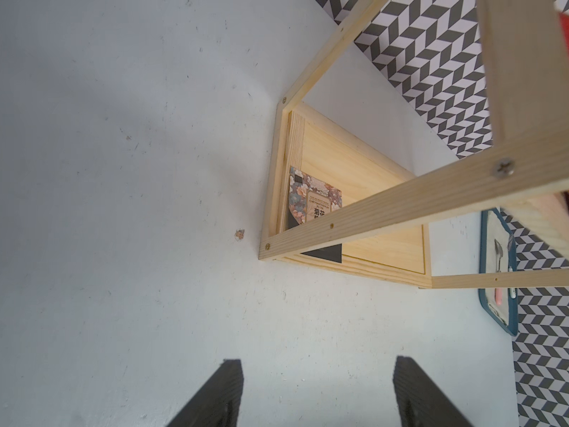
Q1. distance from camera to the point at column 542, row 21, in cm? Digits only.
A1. 8.8

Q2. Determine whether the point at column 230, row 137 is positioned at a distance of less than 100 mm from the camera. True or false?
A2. False

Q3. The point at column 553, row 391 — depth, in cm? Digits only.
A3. 51.4

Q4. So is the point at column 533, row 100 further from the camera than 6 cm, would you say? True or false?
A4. True

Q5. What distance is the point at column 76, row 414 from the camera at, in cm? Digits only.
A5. 16.4

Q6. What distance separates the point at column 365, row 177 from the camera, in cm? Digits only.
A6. 35.5

